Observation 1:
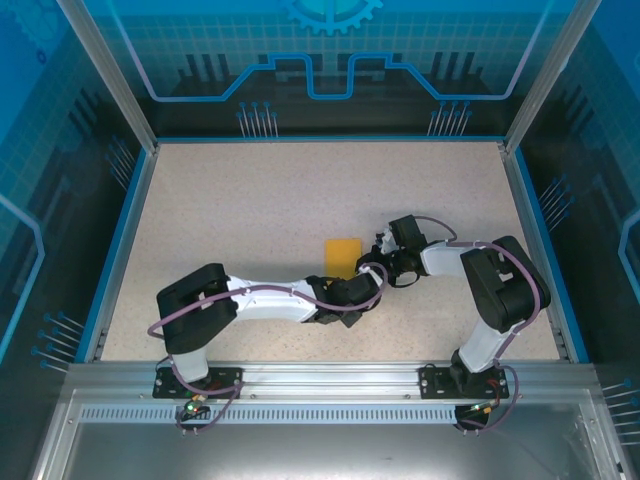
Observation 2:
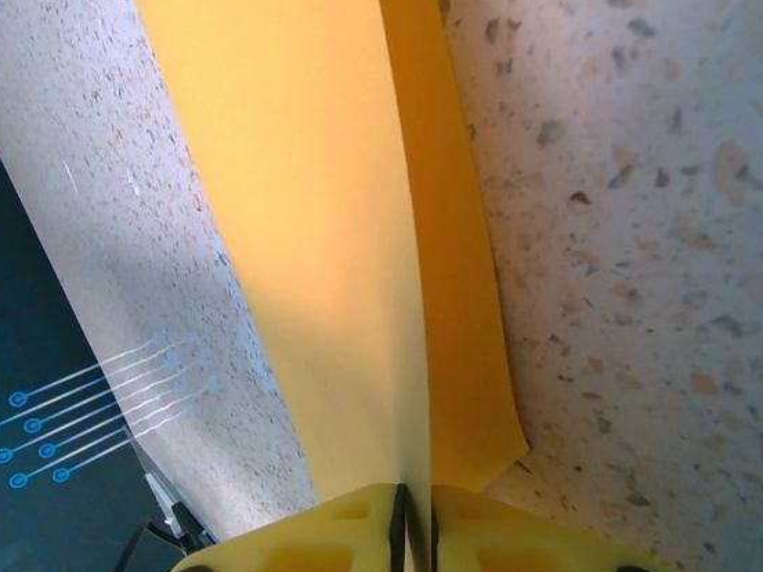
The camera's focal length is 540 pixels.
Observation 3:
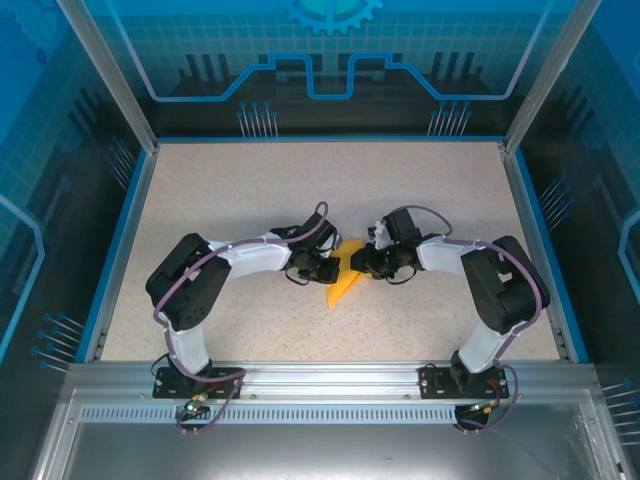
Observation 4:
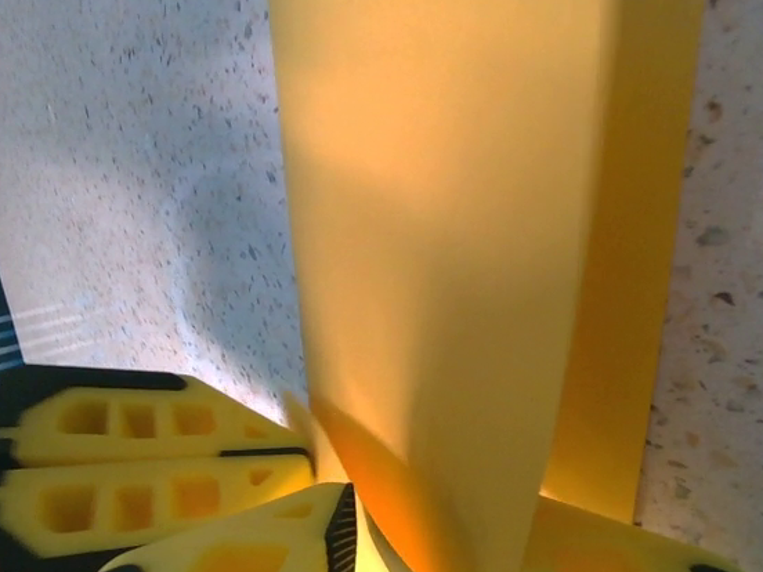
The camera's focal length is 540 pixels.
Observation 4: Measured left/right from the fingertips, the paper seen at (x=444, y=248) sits 6 millimetres right.
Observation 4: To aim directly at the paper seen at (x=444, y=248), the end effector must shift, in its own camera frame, up.
